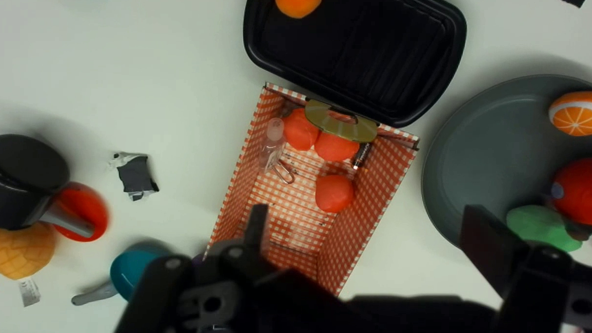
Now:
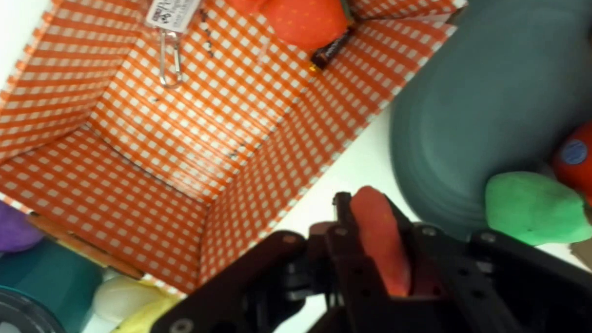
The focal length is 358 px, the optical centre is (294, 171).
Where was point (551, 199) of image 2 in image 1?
[545, 226]
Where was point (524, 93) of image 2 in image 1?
[514, 155]
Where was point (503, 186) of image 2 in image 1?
[515, 217]
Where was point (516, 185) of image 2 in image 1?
[522, 217]
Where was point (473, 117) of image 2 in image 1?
[482, 177]
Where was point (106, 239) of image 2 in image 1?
hidden
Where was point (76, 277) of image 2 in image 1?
hidden
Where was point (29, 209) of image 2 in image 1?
hidden
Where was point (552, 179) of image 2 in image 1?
[547, 210]
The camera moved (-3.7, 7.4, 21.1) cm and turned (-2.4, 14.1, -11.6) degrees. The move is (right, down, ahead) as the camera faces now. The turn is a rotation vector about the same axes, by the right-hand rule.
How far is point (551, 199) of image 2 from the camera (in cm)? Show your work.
In image 1: (545, 226)
Lens distortion: small
Corrected for the turn = (545, 226) rotated by (2.4, -14.1, 11.6) degrees = (418, 240)
Parallax in x = 418 − 551 = -133 px
Pixels from centre = 418 − 294 = 124 px
Depth = (focal length × move right − pixels from centre × move ahead) ÷ parallax = (358 × (-3.7) − 124 × 21.1) ÷ (-133) = (-1324.6 − 2616.4) ÷ (-133) = -3941 ÷ (-133) = 29.6 cm
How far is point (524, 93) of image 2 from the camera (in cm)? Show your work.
In image 1: (514, 155)
Lens distortion: small
Corrected for the turn = (514, 155) rotated by (2.4, -14.1, 11.6) degrees = (408, 174)
Parallax in x = 408 − 524 = -116 px
Pixels from centre = 408 − 294 = 114 px
Depth = (focal length × move right − pixels from centre × move ahead) ÷ parallax = (358 × (-3.7) − 114 × 21.1) ÷ (-116) = (-1324.6 − 2405.4) ÷ (-116) = -3730 ÷ (-116) = 32.2 cm
